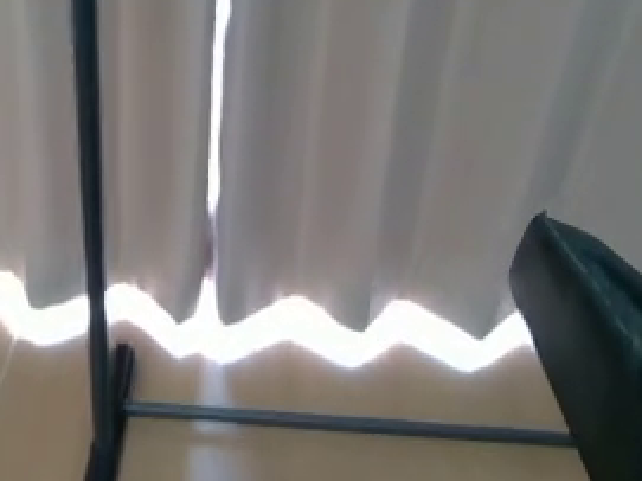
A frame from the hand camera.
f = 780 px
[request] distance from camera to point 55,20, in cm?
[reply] 80.5 centimetres
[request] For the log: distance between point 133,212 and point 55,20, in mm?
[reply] 270 millimetres
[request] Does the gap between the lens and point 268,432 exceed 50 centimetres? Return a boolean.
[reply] true
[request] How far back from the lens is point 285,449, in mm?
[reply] 870 millimetres
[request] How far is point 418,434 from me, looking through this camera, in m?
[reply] 0.916 metres
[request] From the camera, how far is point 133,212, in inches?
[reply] 38.5 inches
